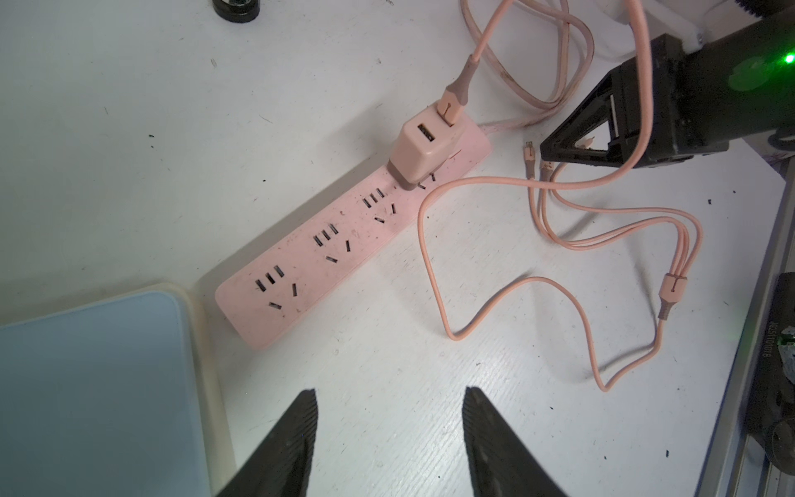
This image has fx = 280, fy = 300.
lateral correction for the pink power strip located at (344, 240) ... Left by 3.2 centimetres.
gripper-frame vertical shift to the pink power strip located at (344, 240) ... Up by 0.7 centimetres.
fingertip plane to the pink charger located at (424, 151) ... 10.9 centimetres.
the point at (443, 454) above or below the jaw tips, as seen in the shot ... Below.
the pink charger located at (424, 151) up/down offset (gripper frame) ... Up by 6.0 centimetres.
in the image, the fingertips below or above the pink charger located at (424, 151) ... Below.
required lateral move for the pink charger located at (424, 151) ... Right.
